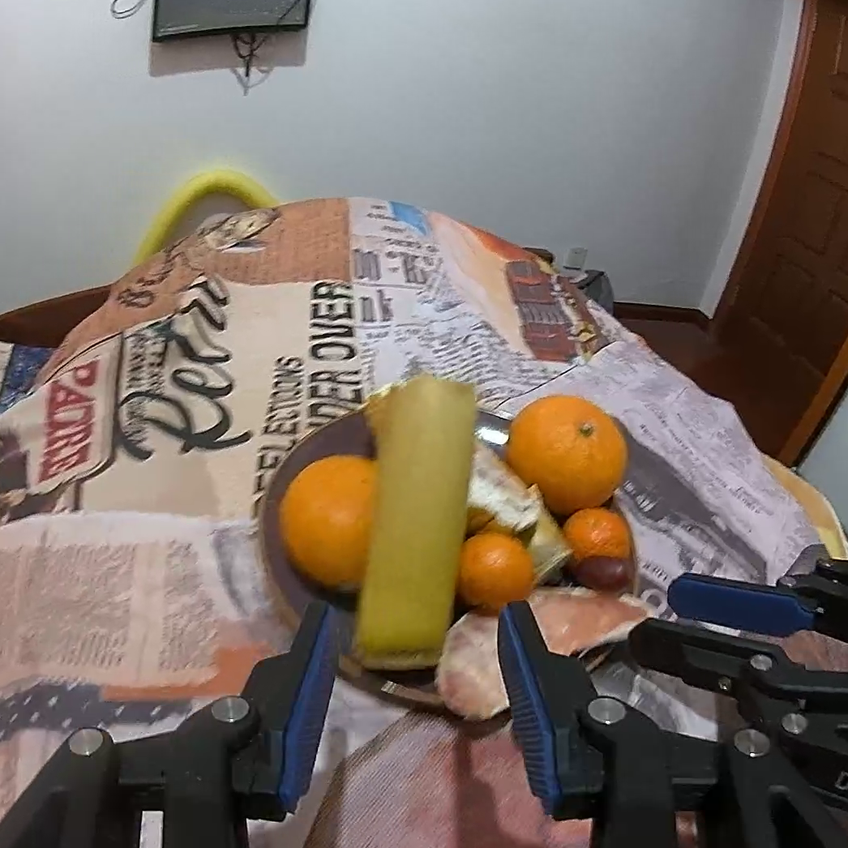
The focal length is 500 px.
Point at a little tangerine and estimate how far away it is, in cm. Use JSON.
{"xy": [494, 580], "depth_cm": 19.2}
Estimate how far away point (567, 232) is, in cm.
161.3
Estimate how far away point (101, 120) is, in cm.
83.1
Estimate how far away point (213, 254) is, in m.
0.49
